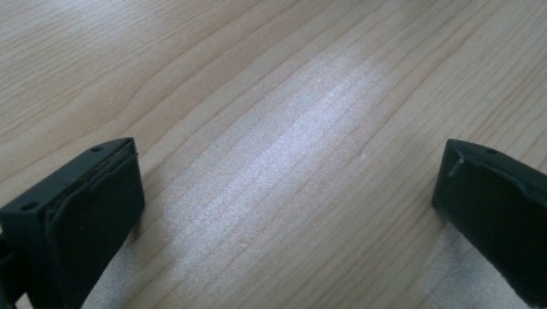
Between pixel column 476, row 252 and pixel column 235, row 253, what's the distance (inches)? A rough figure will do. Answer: Just about 3 in.
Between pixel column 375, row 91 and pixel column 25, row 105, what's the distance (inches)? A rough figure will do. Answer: Just about 5 in.
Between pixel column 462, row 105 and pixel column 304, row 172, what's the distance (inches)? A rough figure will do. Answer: Just about 3 in.
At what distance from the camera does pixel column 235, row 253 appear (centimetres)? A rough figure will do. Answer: Its depth is about 9 cm.
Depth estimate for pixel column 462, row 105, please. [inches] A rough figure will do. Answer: 4 in or so.
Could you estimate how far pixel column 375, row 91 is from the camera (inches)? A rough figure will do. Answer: It's about 4 in away.
